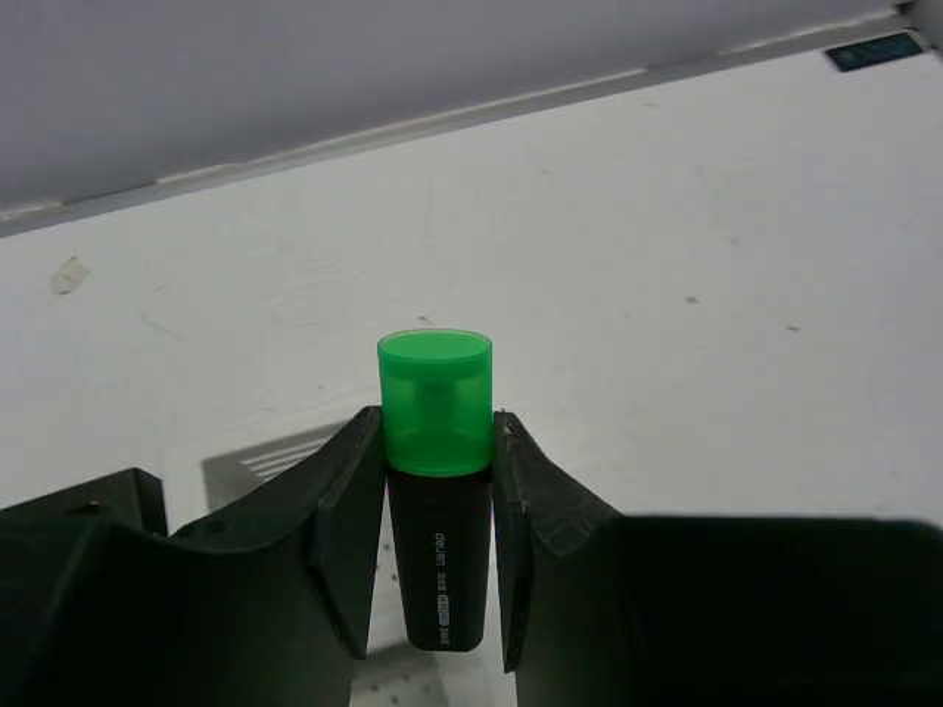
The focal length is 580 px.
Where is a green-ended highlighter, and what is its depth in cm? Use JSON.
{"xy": [433, 368], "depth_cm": 11.8}
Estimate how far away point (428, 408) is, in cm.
12.2
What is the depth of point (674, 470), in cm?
38.9
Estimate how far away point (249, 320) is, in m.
0.419
